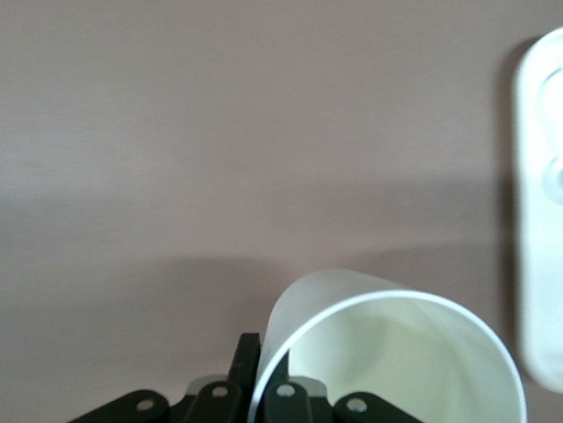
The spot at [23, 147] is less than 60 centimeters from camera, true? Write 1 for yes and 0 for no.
1

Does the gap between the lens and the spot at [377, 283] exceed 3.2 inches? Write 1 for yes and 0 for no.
1

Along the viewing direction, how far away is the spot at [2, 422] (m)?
0.254 meters

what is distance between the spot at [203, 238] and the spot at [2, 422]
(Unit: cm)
16.2 centimeters

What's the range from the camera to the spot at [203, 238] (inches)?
10.0 inches

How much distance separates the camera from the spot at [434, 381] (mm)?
178 millimeters

